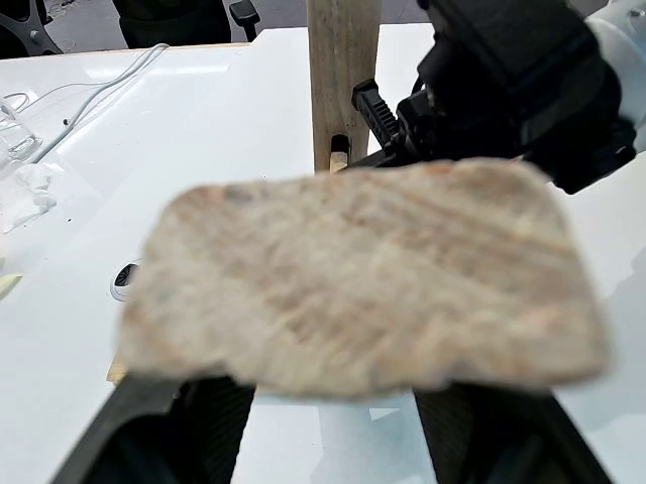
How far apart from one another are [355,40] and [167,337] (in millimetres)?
187

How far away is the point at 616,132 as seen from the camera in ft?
0.447

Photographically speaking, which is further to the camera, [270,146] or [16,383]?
[270,146]

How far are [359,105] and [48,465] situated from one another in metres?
0.317

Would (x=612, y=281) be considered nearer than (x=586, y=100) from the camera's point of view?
No

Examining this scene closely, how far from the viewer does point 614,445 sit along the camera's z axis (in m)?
0.187

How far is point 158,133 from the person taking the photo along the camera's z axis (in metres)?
0.408

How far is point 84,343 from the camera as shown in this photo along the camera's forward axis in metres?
0.253

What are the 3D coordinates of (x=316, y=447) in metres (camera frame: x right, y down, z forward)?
(-0.008, 0.119, 0.199)

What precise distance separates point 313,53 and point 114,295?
10.08 inches

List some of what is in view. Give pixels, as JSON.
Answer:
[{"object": "pale rectangular wooden leg", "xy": [362, 282]}]

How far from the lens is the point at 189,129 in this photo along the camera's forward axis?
0.406m

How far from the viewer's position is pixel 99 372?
0.239m

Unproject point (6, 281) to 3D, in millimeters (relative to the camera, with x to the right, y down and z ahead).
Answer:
(-313, 18, 293)

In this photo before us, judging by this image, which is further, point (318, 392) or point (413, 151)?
point (413, 151)

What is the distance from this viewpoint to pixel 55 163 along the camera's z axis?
38.7cm

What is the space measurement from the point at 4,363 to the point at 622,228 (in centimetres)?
54.6

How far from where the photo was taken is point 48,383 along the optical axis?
23.7cm
